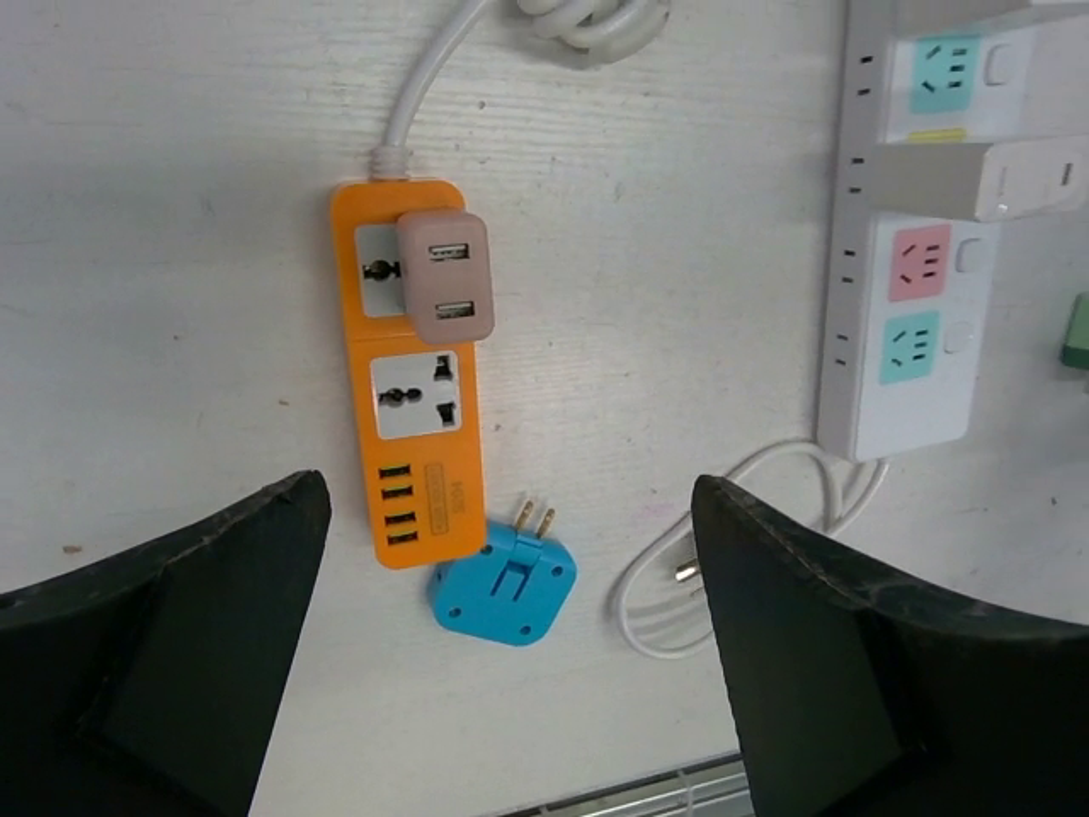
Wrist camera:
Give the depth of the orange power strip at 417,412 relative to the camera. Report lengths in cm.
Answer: That's 26.8 cm.
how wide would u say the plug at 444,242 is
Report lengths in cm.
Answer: Something like 2.7 cm.
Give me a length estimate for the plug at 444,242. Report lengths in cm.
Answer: Around 4.0 cm long.
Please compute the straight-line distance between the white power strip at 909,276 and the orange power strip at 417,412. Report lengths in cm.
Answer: roughly 24.1 cm
